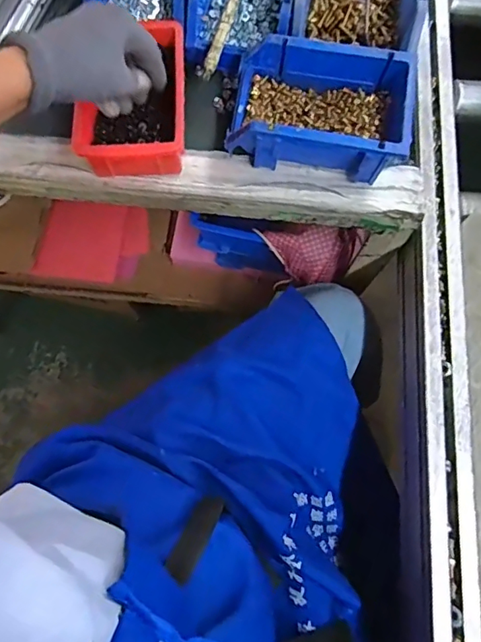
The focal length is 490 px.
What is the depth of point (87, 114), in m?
0.446
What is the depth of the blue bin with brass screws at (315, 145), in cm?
46.6
